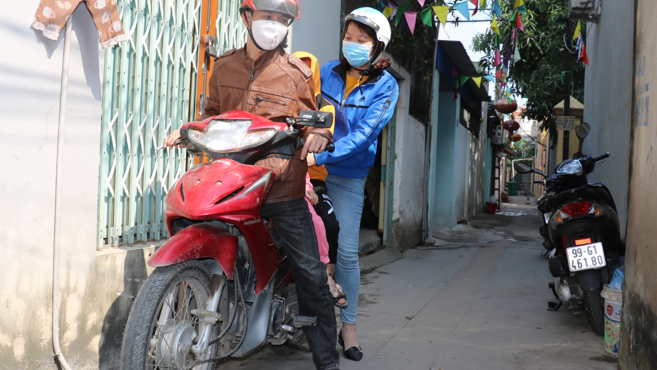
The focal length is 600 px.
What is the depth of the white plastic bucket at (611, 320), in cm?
342.4
